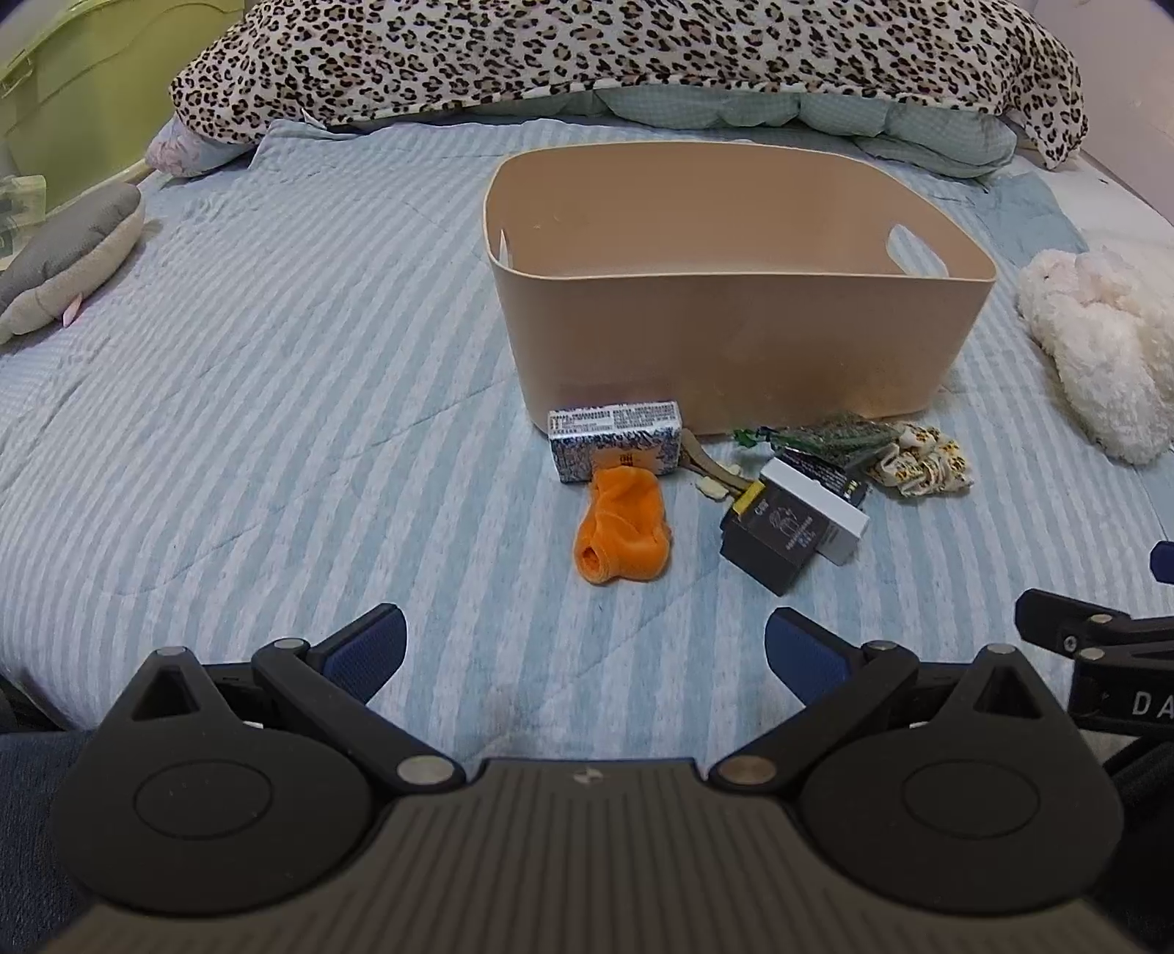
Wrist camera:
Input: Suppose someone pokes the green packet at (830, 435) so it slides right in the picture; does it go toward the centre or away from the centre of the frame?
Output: away from the centre
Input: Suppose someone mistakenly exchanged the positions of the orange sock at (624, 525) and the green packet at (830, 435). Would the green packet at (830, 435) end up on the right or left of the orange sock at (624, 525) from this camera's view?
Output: left
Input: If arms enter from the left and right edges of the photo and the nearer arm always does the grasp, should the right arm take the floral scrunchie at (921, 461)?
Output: yes
